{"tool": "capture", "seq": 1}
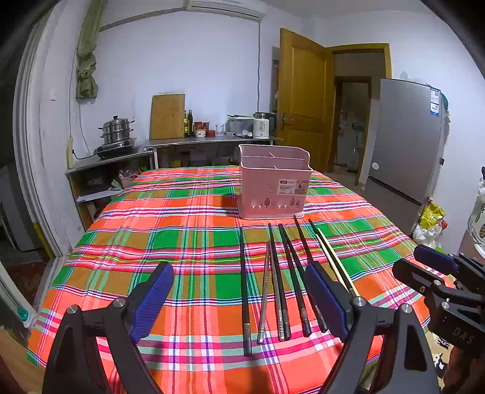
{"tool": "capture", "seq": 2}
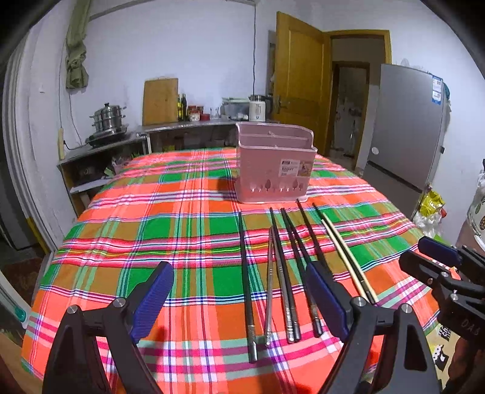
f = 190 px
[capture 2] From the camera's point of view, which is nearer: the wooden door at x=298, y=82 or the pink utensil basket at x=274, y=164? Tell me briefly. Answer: The pink utensil basket is closer to the camera.
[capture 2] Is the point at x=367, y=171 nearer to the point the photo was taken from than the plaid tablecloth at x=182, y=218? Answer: no
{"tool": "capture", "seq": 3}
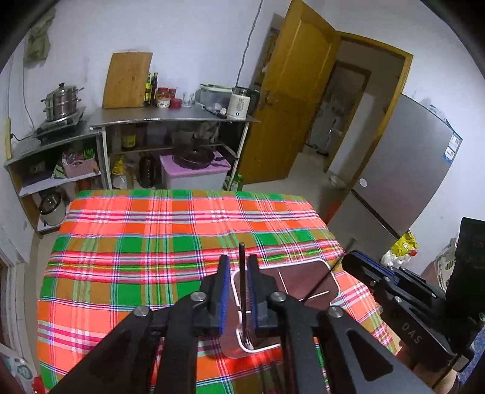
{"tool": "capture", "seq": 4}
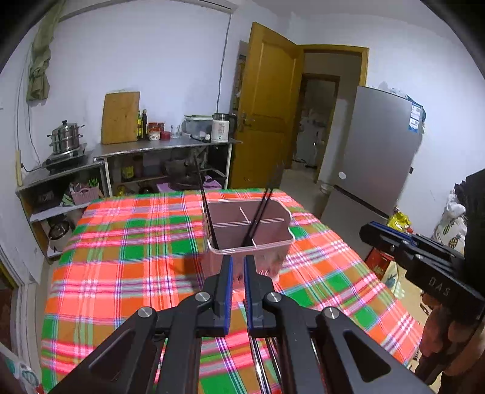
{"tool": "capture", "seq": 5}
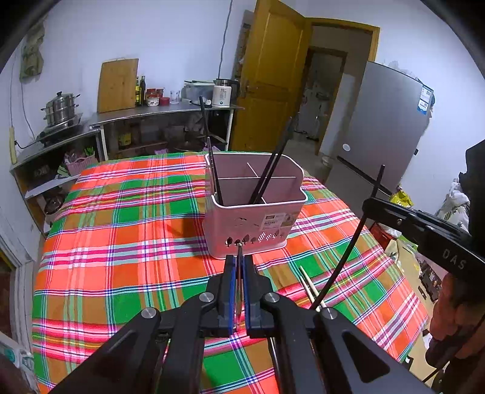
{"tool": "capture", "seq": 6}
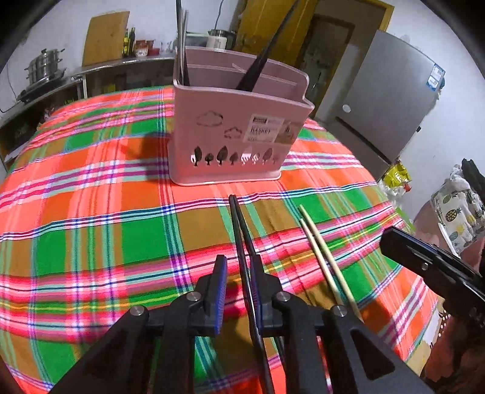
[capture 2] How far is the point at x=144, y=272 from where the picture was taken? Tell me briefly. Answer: Approximately 8.0 in.
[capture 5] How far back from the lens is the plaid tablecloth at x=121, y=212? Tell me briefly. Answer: Maybe 12.7 in.
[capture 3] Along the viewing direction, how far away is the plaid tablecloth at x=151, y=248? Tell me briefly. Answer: It's roughly 13.2 in from the lens.
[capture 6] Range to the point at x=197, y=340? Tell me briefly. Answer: It's 4.4 in away.
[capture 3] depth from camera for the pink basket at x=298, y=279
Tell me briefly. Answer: The camera is 10.1 in from the pink basket at x=298, y=279.
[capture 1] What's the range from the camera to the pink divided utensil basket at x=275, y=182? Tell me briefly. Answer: Estimated at 14.0 in.
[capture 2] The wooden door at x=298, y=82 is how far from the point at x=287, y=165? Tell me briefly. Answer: Around 68.8 in.
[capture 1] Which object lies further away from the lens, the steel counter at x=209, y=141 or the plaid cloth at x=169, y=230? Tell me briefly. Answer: The steel counter is the farther one.
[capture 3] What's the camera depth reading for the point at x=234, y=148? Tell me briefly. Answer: The depth is 59.8 in.
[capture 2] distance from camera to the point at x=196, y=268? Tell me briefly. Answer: That's 8.7 in.
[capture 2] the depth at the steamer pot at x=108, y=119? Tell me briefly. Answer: Depth: 39.1 in.
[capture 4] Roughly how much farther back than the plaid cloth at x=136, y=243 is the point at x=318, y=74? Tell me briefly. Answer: The point at x=318, y=74 is farther by 78.5 in.
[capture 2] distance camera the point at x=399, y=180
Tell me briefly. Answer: Approximately 34.7 in.
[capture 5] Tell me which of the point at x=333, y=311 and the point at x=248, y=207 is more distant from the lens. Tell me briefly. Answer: The point at x=248, y=207 is further away.
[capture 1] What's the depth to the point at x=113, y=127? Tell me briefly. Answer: It's about 42.3 in away.
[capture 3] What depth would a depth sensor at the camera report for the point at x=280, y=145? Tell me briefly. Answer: 70.8 in or so.
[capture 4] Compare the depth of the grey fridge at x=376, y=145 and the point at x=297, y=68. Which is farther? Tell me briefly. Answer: The point at x=297, y=68 sits farther back.
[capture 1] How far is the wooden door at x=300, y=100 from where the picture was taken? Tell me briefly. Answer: 63.0 in from the camera.
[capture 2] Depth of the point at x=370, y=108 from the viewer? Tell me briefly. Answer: The camera is 83.0 in from the point at x=370, y=108.
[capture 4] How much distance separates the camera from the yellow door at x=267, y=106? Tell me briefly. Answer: It's about 64.3 in away.
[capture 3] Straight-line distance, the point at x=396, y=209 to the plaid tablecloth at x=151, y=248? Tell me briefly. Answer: Around 48.9 in, point to point.
